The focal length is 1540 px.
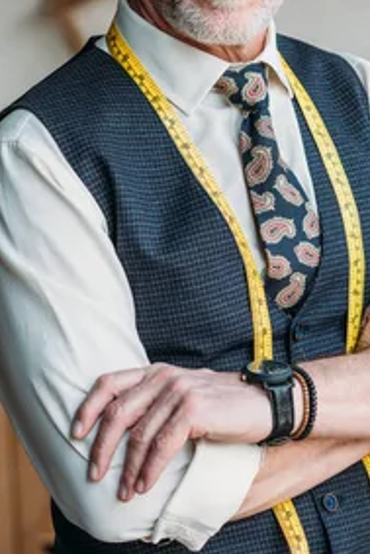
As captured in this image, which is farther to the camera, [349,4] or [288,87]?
[349,4]

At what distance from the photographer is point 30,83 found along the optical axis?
164 inches

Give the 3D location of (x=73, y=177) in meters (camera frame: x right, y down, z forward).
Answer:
(-0.12, -0.10, 1.62)

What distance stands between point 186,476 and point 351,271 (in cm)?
35

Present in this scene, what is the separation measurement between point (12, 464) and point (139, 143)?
90.6 inches

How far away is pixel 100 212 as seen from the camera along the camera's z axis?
5.31ft

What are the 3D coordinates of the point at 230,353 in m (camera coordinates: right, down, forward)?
(0.05, 0.08, 1.66)

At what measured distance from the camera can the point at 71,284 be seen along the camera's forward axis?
5.15 feet

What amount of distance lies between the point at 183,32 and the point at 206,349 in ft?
1.20

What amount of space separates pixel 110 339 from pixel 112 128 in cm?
25

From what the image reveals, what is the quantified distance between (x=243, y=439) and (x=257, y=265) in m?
0.22

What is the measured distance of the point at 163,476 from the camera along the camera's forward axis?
60.7 inches

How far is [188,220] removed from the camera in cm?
166

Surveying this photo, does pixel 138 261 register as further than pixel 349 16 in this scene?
No

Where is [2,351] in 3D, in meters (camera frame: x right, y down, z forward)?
(-0.19, 0.08, 1.60)

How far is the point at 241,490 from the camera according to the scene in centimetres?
155

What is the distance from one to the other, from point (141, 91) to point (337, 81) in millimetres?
266

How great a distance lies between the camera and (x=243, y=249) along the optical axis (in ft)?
5.47

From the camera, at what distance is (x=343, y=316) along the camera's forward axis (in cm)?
176

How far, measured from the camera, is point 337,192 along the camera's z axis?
176 centimetres
